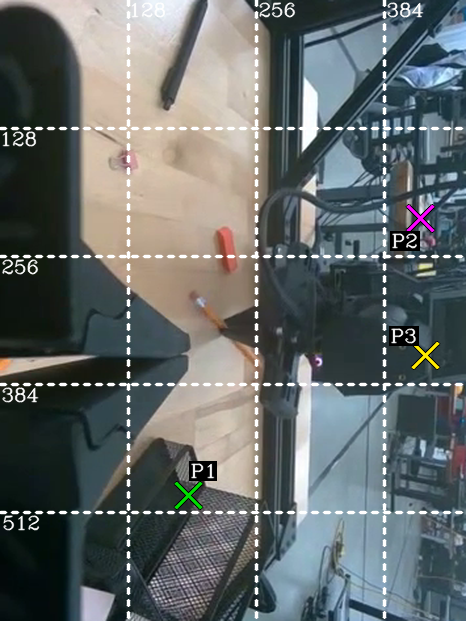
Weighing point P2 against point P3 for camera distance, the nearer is point P3.
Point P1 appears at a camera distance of 39 centimeters.
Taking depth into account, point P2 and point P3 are 173 centimeters apart.
